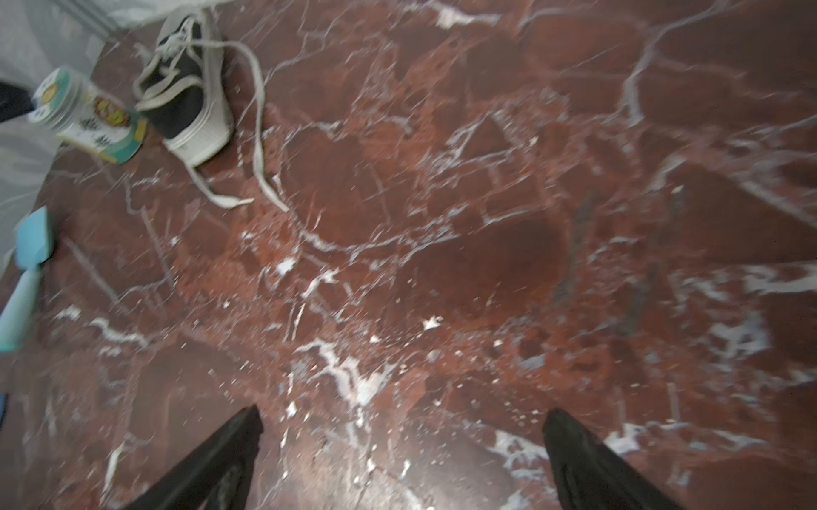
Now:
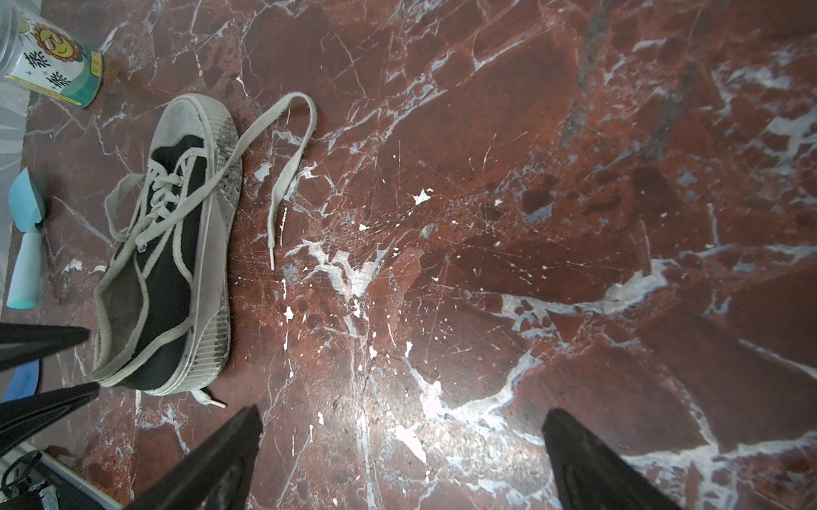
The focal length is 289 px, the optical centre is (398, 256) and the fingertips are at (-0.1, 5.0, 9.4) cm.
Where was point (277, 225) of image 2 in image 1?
[293, 320]
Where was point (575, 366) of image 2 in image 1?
out of view
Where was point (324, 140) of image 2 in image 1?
[347, 250]
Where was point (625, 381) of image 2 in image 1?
out of view
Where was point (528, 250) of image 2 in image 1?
[522, 393]
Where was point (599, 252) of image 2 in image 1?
[581, 407]
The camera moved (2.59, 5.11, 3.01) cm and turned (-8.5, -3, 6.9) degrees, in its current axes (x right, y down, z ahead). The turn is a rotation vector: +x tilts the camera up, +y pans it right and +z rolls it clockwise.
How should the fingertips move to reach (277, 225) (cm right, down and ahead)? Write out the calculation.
In image 1: (293, 320)
Lens distortion: small, but non-square pixels can throw off triangulation
Depth ≈ 25.5 cm
Right of the camera ≈ -10.6 cm
Down from the camera ≈ -2.5 cm
Offset = (right, down, depth) - fingertips = (-10.6, -2.5, 25.5) - (-0.1, 5.0, 9.4) = (-10.5, -7.5, 16.1) cm
Between the fingers? no
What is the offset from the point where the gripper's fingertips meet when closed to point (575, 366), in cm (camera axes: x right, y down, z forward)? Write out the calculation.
In image 1: out of view, so can't triangulate
Depth ≈ 16.3 cm
Right of the camera ≈ 10.1 cm
Down from the camera ≈ 5.8 cm
Offset = (right, down, depth) - fingertips = (10.1, 5.8, 16.3) - (-0.1, 5.0, 9.4) = (10.2, 0.8, 6.9) cm
Between the fingers? no
